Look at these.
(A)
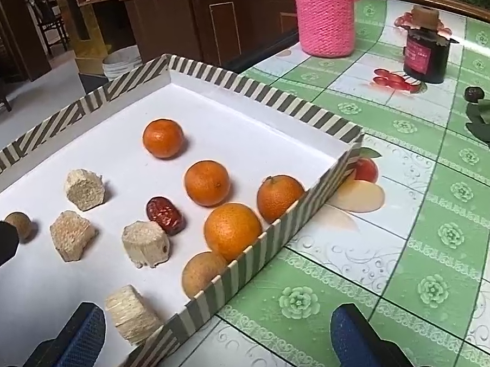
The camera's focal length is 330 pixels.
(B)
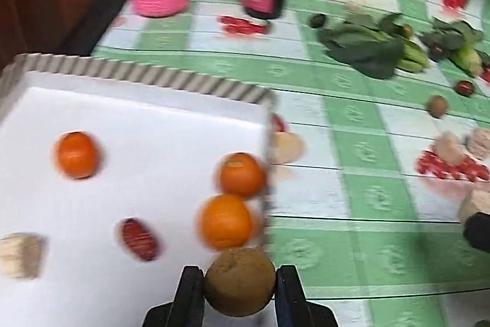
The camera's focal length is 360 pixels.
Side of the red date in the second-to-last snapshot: left.
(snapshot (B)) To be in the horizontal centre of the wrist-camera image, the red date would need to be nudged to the right.
